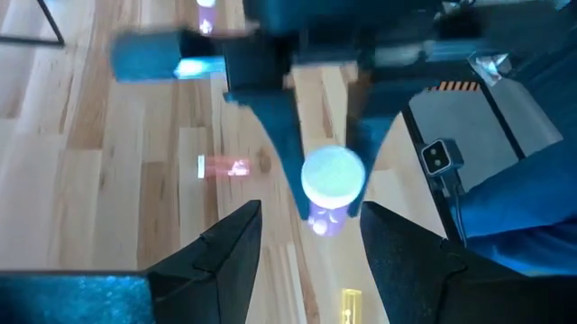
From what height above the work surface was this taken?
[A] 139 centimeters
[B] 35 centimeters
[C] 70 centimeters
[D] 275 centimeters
B
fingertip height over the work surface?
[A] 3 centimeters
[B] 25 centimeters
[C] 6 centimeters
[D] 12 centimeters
B
